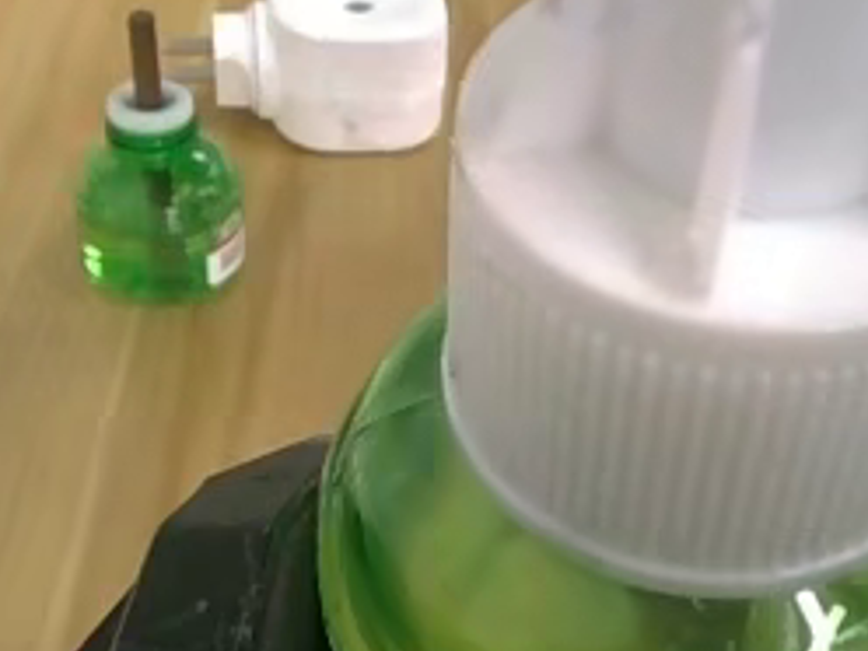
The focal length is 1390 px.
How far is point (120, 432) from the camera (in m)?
0.334
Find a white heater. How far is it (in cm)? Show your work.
Position in the image: (334, 54)
Edges: (211, 54), (446, 54)
Span in the image = 446 - 211 = 235 px
Physical span ≈ 7.2 cm
Depth = focal length * physical span / span in the image = 1390 * 7.2 / 235 = 42.6 cm
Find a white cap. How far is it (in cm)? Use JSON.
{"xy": [726, 400], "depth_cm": 5.8}
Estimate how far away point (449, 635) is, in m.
0.070
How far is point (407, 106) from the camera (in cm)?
42.2
